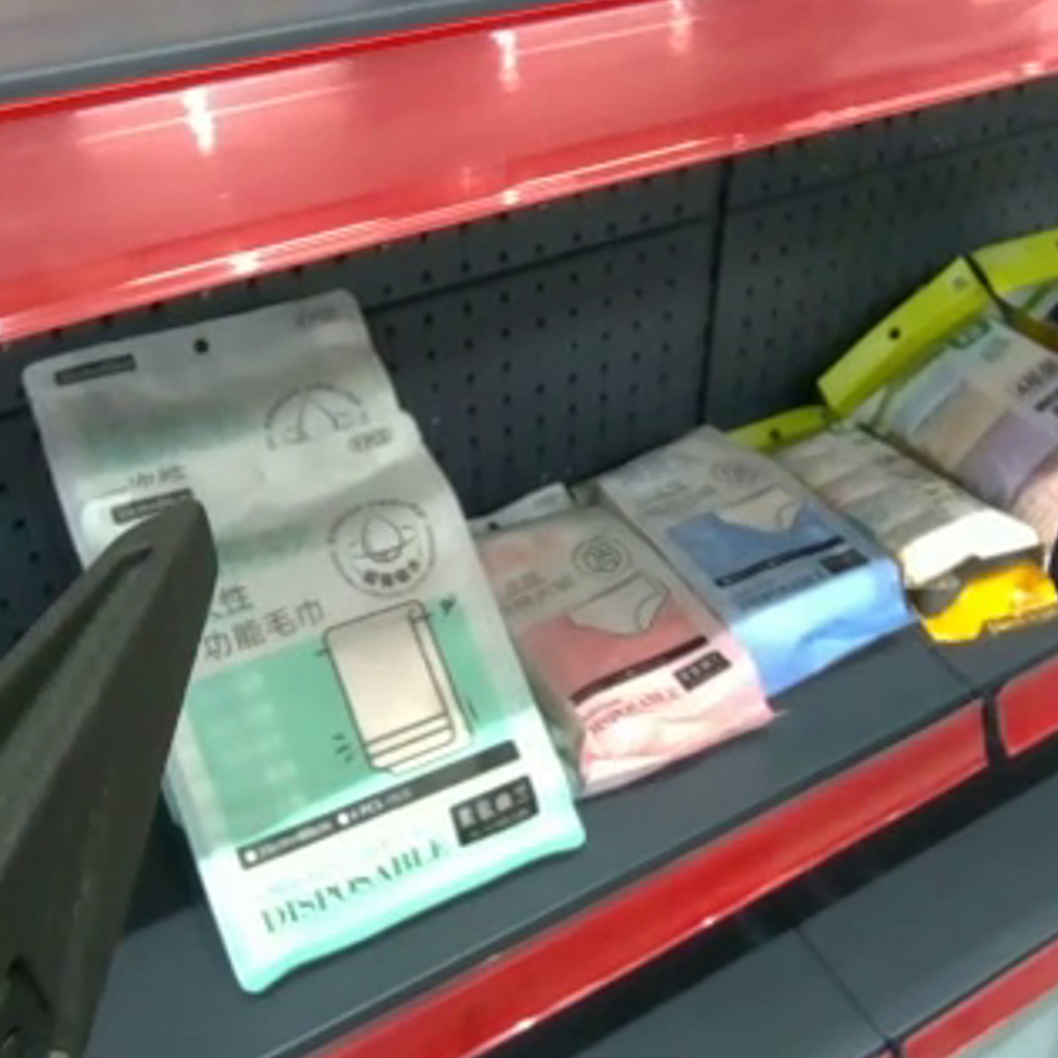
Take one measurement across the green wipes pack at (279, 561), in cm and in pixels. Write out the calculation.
True span ≈ 32.1 cm
Endpoints: (189, 329), (416, 913)
Span in the image = √((416 - 189)² + (913 - 329)²) = 627 px
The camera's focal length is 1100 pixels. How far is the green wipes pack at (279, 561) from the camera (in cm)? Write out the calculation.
Distance from the camera = focal length × true span / span in the image = 1100 × 32.1 / 627 = 56.3 cm
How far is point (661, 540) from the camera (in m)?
0.673
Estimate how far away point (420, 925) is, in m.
0.532
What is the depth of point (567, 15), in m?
0.245
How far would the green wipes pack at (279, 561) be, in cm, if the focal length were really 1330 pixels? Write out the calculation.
Distance from the camera = focal length × true span / span in the image = 1330 × 32.1 / 627 = 68.1 cm
